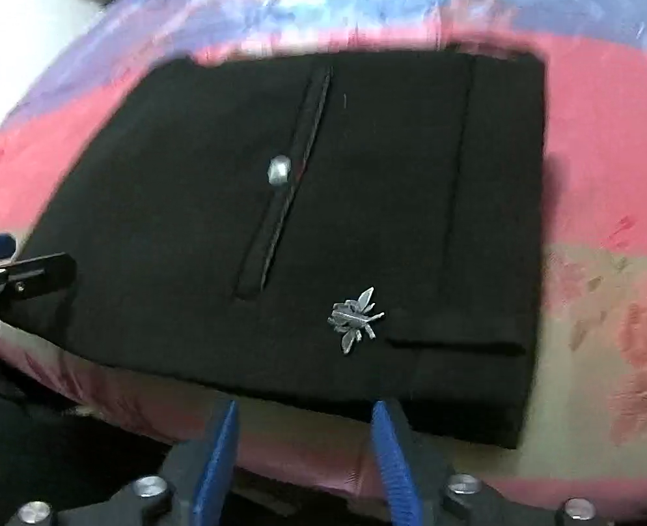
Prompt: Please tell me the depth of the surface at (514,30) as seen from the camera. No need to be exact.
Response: 295 mm

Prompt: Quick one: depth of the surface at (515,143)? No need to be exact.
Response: 155 mm

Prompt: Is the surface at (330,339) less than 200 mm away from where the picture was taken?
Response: Yes

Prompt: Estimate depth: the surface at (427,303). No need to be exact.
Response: 130 mm

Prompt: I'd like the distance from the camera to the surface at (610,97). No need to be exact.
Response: 229 mm

